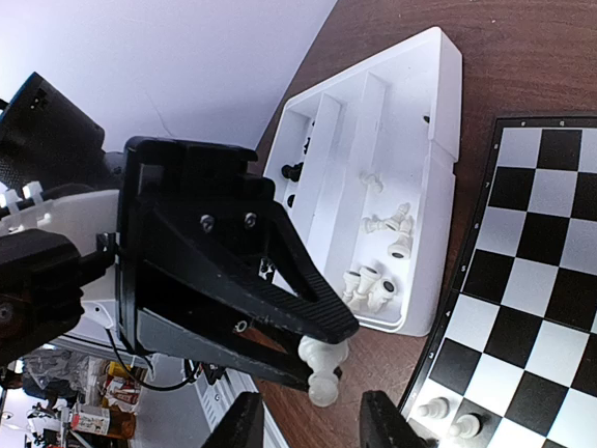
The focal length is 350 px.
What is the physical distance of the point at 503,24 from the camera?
26.8 centimetres

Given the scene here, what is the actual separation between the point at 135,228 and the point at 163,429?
64.8 centimetres

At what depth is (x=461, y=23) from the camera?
1.029 feet

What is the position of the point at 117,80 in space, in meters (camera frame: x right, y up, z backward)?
(-0.321, 0.252, -0.531)

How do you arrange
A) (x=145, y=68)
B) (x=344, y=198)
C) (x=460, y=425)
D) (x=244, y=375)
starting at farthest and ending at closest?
(x=145, y=68) > (x=244, y=375) > (x=344, y=198) > (x=460, y=425)

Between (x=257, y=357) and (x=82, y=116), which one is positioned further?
(x=82, y=116)

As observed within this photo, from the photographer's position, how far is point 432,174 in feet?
0.820

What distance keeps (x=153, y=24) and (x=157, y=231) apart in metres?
0.582

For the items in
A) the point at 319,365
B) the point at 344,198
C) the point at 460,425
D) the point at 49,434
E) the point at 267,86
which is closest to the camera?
the point at 319,365

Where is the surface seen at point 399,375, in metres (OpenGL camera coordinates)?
(0.080, -0.121, -0.254)

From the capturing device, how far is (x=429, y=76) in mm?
329

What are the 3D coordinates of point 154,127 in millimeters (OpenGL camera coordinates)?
(-259, 173, -582)

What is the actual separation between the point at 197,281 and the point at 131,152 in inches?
2.27

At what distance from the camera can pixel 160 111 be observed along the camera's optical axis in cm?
58.0

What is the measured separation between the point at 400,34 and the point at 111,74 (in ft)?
1.573

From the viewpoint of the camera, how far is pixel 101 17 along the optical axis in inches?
18.76

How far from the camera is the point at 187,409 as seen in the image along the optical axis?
523mm

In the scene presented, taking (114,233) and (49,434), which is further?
(49,434)

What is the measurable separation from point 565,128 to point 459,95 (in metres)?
0.118

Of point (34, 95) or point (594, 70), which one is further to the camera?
point (594, 70)

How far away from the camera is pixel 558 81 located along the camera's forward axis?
210 millimetres

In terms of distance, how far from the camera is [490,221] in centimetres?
21.9

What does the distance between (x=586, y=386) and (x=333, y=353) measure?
15.6cm
